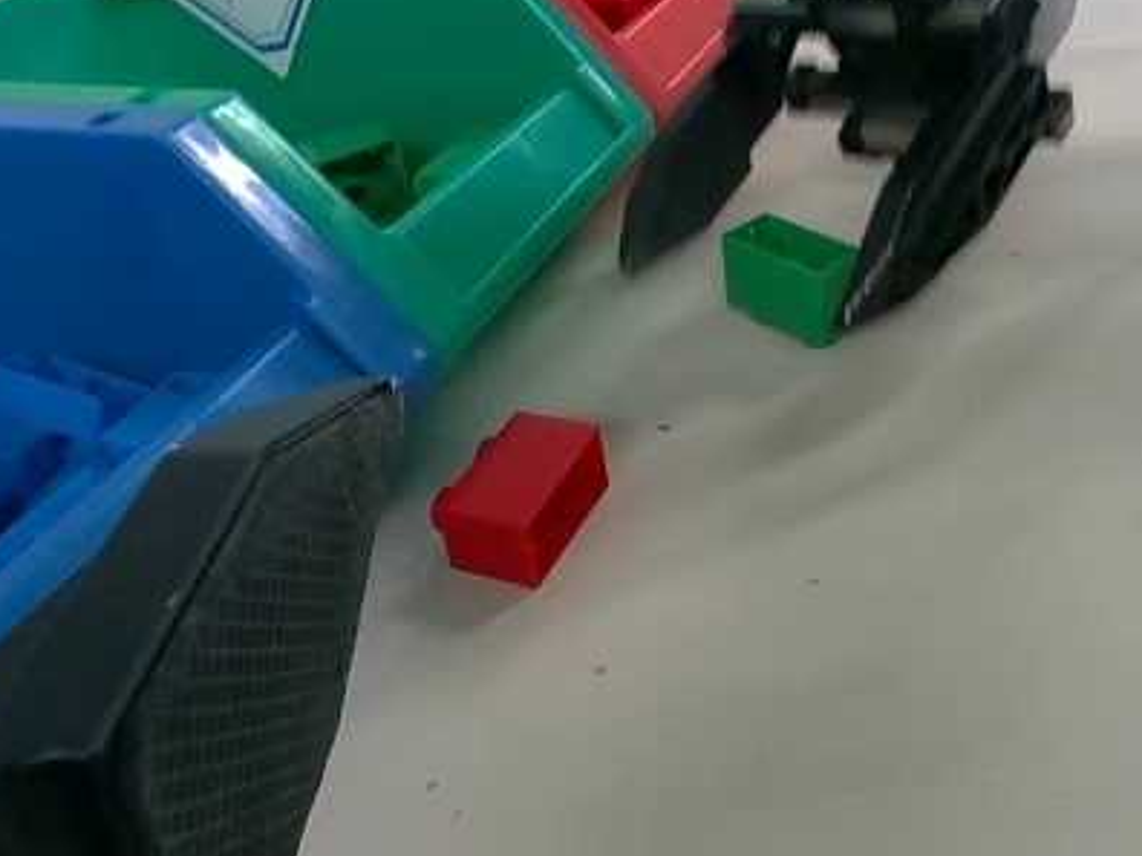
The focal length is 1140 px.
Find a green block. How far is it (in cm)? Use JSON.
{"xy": [791, 275], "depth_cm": 26.3}
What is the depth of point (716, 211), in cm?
31.0
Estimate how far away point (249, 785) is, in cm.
6.9
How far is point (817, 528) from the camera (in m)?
0.22
